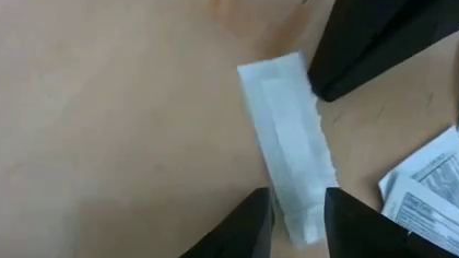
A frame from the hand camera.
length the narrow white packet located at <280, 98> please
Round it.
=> Roughly 6 cm
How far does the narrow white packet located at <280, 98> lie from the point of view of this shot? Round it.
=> Roughly 12 cm
